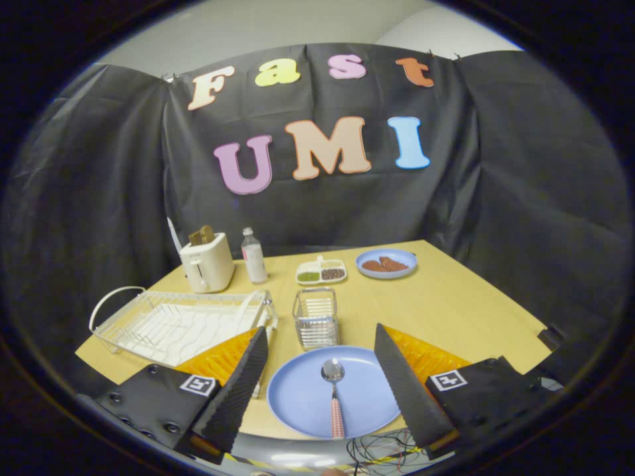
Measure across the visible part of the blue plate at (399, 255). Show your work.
Actual size ≈ 20.3 cm
Edge pixels: (355, 263), (417, 263)
Size in the image = 417 − 355 = 62 px
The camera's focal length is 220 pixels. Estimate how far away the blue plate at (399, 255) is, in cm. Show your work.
Depth = focal length × actual size / size in the image = 220 × 20.3 / 62 = 72.0 cm
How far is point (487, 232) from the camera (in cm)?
86.5
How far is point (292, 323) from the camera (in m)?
0.458
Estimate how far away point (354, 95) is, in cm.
79.5
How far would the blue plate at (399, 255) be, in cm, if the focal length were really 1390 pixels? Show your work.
Depth = focal length × actual size / size in the image = 1390 × 20.3 / 62 = 455.1 cm
